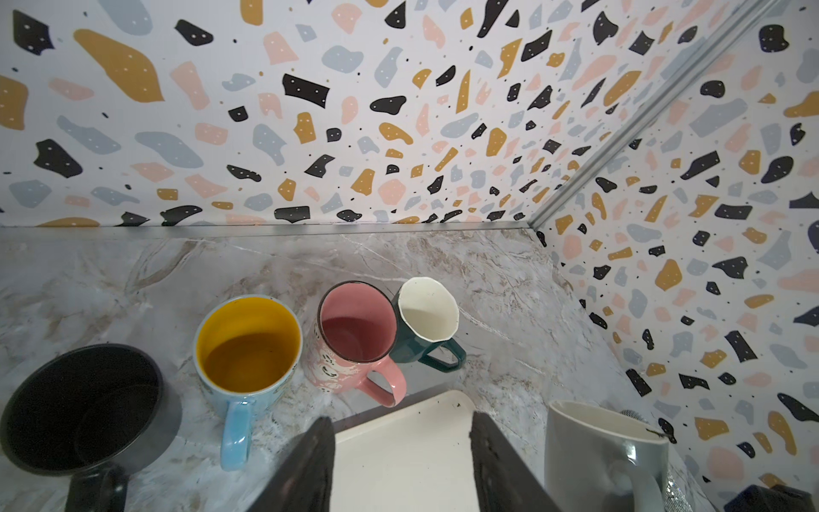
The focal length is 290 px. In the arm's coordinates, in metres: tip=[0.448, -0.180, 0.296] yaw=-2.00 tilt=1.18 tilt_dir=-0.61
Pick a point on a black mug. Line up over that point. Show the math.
Black mug: at (92, 414)
Where the gripper would land: (293, 491)
Error right in the image ≈ -0.190 m
Error up in the image ≈ 0.052 m
Image right, in the arm's axes = (cos(yaw), sin(yaw)) = (cos(-2.00), sin(-2.00)) = (-0.416, -0.909)
Image up, in the arm's axes = (-sin(yaw), cos(yaw)) = (0.909, -0.416)
Move = error right × image right + error up × image up = -0.190 × (-0.416, -0.909) + 0.052 × (0.909, -0.416) = (0.126, 0.151) m
Target = tip + move = (0.448, -0.180) + (0.126, 0.151) = (0.574, -0.029) m
Distance to move = √(0.126² + 0.151²) = 0.197 m
Lined up before moving (within 0.02 m)? 0.197 ≥ 0.02, so no
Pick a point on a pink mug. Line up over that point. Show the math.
Pink mug: at (356, 326)
Where the gripper would land: (293, 491)
Error right in the image ≈ 0.038 m
Error up in the image ≈ 0.160 m
Image right, in the arm's axes = (cos(yaw), sin(yaw)) = (cos(-2.00), sin(-2.00)) = (-0.416, -0.909)
Image up, in the arm's axes = (-sin(yaw), cos(yaw)) = (0.909, -0.416)
Move = error right × image right + error up × image up = 0.038 × (-0.416, -0.909) + 0.160 × (0.909, -0.416) = (0.130, -0.101) m
Target = tip + move = (0.448, -0.180) + (0.130, -0.101) = (0.578, -0.281) m
Distance to move = √(0.130² + (-0.101)²) = 0.165 m
Lined up before moving (within 0.02 m)? 0.165 ≥ 0.02, so no
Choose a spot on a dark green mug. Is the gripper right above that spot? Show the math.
Dark green mug: at (425, 306)
Where the gripper would land: (293, 491)
Error right in the image ≈ 0.121 m
Error up in the image ≈ 0.188 m
Image right, in the arm's axes = (cos(yaw), sin(yaw)) = (cos(-2.00), sin(-2.00)) = (-0.416, -0.909)
Image up, in the arm's axes = (-sin(yaw), cos(yaw)) = (0.909, -0.416)
Move = error right × image right + error up × image up = 0.121 × (-0.416, -0.909) + 0.188 × (0.909, -0.416) = (0.121, -0.188) m
Target = tip + move = (0.448, -0.180) + (0.121, -0.188) = (0.569, -0.368) m
Distance to move = √(0.121² + (-0.188)²) = 0.224 m
Lined up (within 0.02 m)? 0.224 ≥ 0.02, so no
